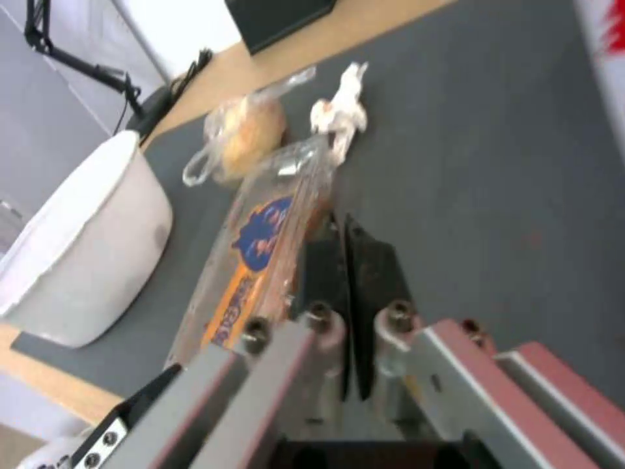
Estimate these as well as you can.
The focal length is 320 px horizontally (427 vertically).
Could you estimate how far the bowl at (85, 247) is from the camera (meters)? About 0.328 meters from the camera.
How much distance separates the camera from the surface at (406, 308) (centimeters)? I'd say 9.2 centimeters.
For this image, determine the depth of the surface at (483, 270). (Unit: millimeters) The surface at (483, 270) sits about 192 millimeters away.
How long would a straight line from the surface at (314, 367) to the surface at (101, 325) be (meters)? Approximately 0.363 meters.
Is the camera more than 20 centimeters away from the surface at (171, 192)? Yep.
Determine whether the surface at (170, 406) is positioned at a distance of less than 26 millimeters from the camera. Nope.
